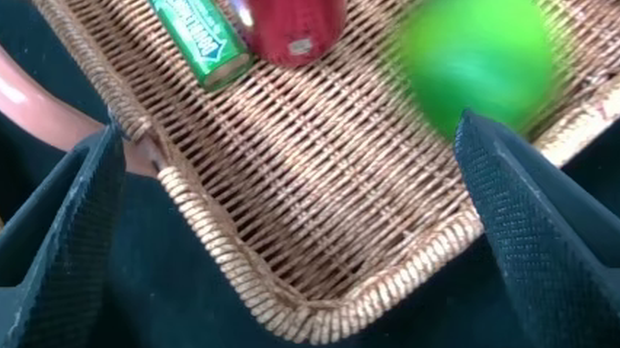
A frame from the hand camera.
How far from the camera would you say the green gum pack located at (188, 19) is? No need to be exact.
22 cm
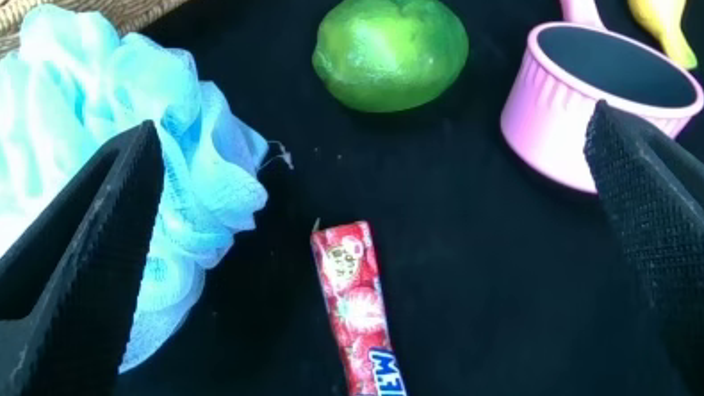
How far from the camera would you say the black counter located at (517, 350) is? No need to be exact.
30 cm
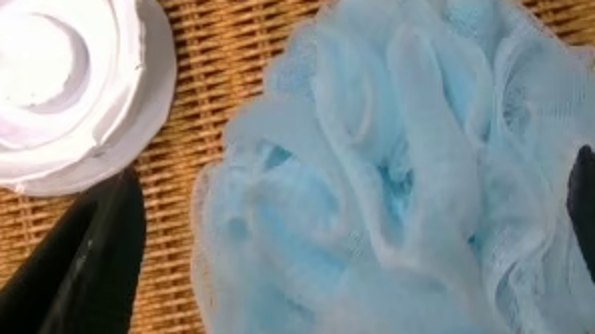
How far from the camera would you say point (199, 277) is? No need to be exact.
24 cm
